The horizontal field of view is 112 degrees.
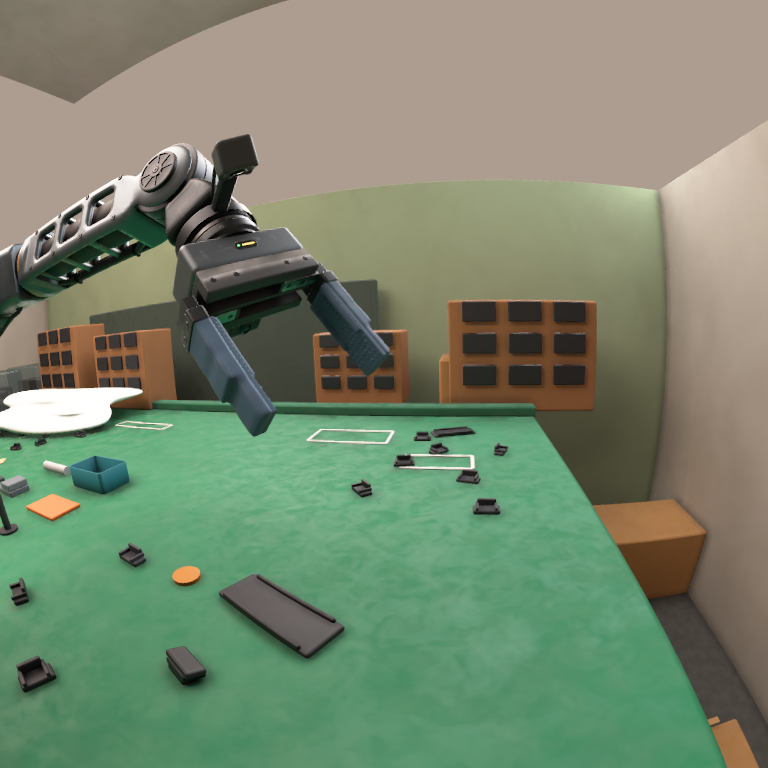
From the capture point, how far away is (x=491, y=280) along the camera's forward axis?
1.615 m

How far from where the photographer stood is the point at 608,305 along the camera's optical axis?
1.524 meters

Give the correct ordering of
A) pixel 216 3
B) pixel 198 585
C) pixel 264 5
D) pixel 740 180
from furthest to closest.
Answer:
pixel 264 5 → pixel 216 3 → pixel 740 180 → pixel 198 585

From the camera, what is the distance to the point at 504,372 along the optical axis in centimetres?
127.3

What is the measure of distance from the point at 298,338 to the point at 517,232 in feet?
3.557

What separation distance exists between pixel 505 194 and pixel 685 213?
31.85 inches

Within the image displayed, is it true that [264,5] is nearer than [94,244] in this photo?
No

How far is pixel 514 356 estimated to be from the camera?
1258mm

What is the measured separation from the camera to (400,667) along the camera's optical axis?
1.006 ft

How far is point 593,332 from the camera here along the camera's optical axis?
1.189m

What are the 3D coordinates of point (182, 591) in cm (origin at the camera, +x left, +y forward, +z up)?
(25.7, 40.6, -26.5)

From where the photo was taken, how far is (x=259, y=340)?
1771mm

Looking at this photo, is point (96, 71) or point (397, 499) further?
point (96, 71)

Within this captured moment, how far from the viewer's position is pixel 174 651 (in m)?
0.284

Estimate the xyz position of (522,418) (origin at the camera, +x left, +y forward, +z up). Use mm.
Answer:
(-444, 1200, -111)

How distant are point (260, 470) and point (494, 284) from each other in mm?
1252

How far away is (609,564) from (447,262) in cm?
143.9

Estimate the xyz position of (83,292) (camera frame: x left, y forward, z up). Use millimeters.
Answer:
(2073, 2098, 631)

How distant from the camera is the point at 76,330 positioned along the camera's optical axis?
1.544 metres

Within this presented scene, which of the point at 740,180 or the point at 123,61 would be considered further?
the point at 123,61

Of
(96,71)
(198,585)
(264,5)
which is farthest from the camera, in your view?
(96,71)

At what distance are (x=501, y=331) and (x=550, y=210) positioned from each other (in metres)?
0.731

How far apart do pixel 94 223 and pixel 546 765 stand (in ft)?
1.998
